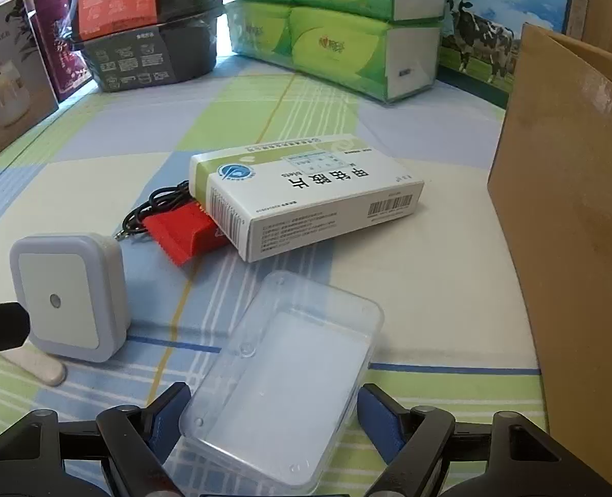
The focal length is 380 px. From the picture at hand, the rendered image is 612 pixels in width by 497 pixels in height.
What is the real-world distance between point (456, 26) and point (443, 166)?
0.673 feet

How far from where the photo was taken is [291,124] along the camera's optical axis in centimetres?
32.4

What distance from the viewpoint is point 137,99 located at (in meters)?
0.394

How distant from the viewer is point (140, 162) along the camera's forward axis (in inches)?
11.61

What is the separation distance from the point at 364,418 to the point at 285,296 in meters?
0.054

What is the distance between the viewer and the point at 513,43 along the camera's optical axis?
309 mm

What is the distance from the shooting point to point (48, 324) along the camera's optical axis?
160mm

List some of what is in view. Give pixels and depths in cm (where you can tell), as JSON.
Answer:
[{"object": "medicine box", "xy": [306, 196], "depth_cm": 18.5}, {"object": "clear case", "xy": [283, 393]}, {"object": "cardboard box", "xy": [592, 262], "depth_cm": 12.3}]

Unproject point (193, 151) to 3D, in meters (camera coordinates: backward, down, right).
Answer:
(-0.299, -0.081, -0.091)

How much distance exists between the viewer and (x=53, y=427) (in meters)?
0.066

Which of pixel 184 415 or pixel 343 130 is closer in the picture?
pixel 184 415

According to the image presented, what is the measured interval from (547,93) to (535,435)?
166mm

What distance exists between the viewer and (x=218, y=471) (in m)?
0.134

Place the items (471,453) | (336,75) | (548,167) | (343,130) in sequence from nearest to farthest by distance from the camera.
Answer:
1. (471,453)
2. (548,167)
3. (343,130)
4. (336,75)

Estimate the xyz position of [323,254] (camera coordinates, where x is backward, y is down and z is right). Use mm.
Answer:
(-216, 3, 10)

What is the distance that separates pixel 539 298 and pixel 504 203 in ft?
0.255

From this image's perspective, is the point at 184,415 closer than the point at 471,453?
No

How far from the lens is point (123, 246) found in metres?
0.225
